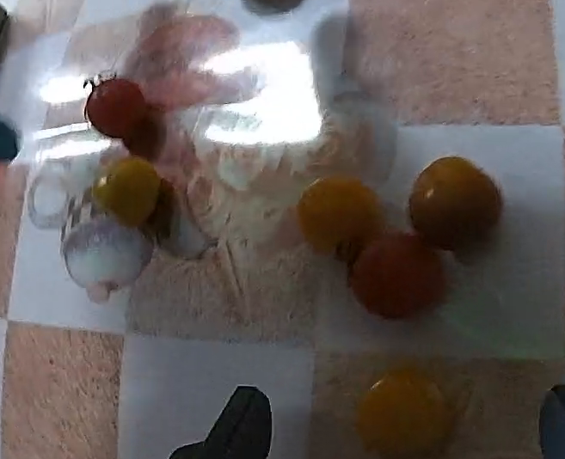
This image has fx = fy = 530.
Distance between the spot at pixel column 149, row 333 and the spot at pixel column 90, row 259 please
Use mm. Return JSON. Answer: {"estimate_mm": 38}
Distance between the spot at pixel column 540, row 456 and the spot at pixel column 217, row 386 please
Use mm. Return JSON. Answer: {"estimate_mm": 91}
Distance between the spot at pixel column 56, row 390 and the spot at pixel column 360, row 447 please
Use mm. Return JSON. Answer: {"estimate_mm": 112}
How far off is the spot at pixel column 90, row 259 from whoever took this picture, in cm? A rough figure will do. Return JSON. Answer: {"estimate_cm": 18}
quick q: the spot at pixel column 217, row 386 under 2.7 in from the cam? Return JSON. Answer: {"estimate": false}
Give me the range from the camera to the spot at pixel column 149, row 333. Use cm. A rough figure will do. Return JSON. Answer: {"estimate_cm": 16}
